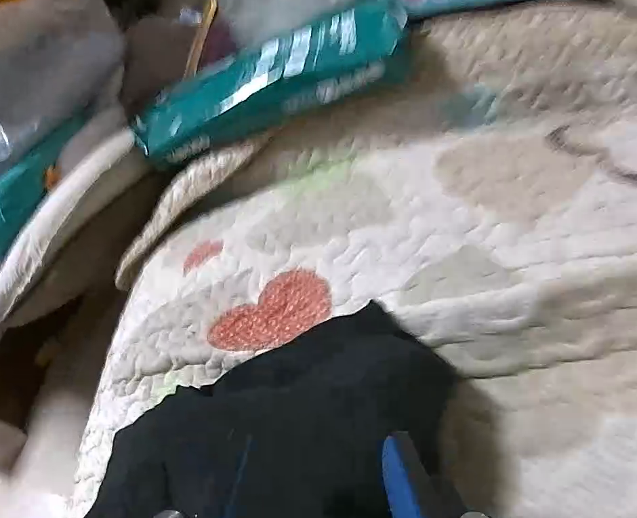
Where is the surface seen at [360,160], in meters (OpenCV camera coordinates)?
(0.040, -0.096, 0.394)

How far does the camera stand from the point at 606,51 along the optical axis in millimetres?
305

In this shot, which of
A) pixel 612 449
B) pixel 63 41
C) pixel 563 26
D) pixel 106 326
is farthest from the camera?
pixel 106 326

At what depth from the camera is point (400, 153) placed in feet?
1.217

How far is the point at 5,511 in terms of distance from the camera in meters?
0.730

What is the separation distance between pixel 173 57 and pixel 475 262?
66.3 centimetres

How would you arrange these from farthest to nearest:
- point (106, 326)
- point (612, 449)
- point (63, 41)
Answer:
point (106, 326) → point (63, 41) → point (612, 449)

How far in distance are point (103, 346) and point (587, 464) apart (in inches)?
45.16

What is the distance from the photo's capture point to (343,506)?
0.444 feet

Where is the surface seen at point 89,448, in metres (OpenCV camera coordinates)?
(-0.192, 0.149, 0.281)

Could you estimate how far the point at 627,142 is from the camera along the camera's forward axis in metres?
0.256

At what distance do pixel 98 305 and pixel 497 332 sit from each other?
124.0cm

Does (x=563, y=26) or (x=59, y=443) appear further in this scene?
(x=59, y=443)

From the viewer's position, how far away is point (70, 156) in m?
0.563

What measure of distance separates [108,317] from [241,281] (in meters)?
0.969

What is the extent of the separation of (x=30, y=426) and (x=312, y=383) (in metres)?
1.191

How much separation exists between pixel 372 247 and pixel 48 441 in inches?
41.05

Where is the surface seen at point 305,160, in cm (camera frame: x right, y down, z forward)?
(-1.3, -10.4, 43.1)

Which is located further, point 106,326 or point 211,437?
point 106,326

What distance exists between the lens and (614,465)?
0.138 meters

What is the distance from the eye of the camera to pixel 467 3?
383 millimetres

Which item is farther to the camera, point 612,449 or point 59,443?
point 59,443

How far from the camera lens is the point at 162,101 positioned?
51.5 cm
